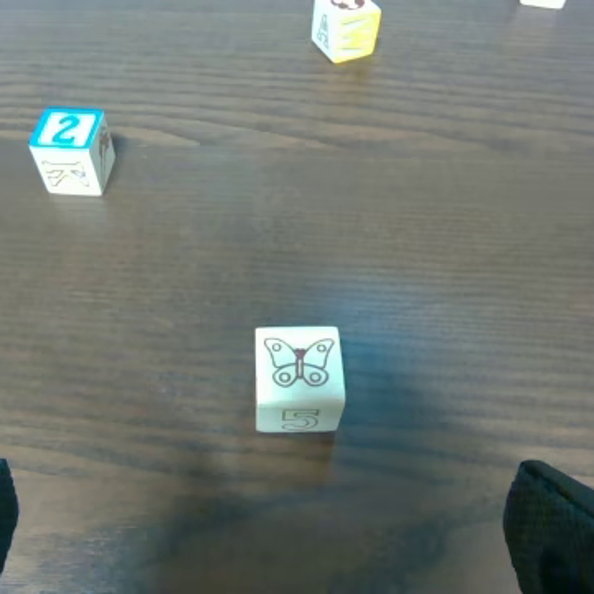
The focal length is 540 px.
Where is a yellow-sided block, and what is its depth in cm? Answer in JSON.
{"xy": [347, 25], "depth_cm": 32.0}
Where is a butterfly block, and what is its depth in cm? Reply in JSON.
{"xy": [297, 378], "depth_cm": 18.1}
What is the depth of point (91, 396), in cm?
21.3
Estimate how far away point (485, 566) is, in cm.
17.8
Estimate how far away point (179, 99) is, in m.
0.319
